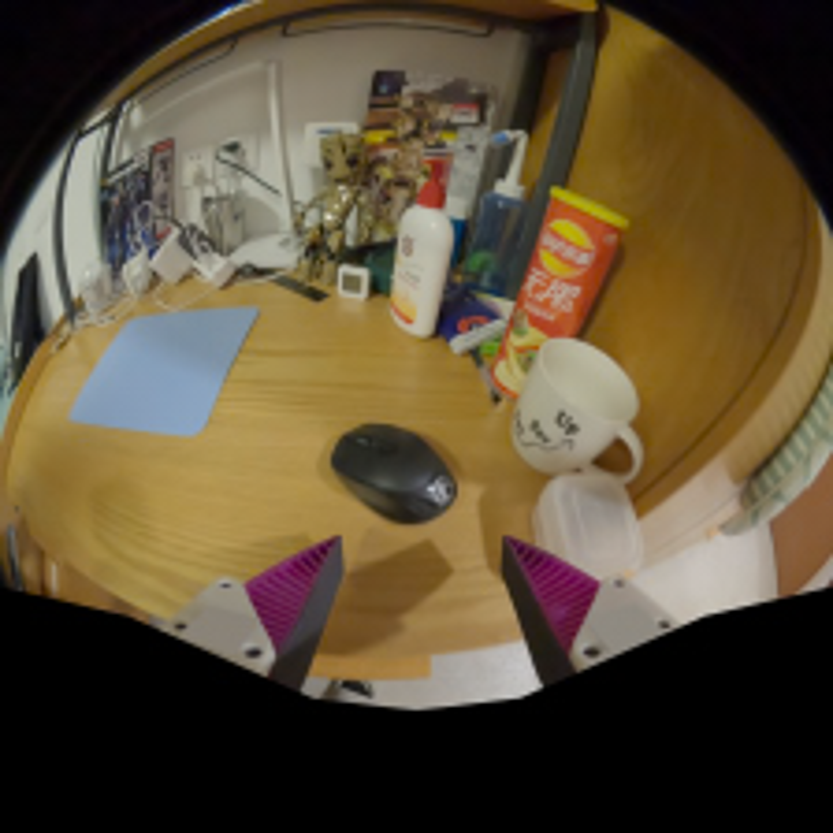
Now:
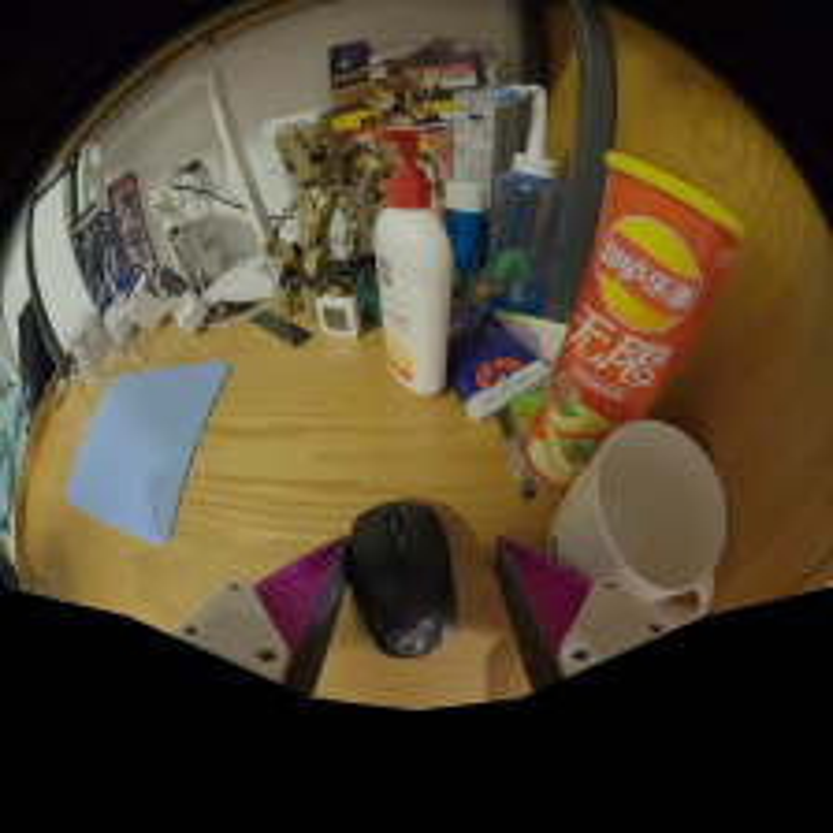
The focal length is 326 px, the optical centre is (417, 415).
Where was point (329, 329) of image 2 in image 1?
[343, 291]
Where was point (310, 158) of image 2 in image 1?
[346, 160]
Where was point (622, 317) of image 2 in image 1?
[552, 270]
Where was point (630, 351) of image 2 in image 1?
[556, 289]
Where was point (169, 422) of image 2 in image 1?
[202, 346]
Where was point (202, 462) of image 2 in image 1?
[239, 373]
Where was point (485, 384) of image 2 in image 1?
[464, 330]
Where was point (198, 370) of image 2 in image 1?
[228, 312]
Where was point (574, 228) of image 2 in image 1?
[532, 235]
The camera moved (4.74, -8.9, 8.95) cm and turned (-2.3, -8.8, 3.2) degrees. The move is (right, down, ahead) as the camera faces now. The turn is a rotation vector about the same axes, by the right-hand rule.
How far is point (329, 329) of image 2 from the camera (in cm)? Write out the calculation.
Same point in image 1: (343, 291)
Lens distortion: too large to triangulate
Estimated depth ≈ 32.4 cm
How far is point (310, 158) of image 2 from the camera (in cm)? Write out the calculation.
Same point in image 1: (346, 160)
Lens distortion: too large to triangulate
Estimated depth ≈ 24.9 cm
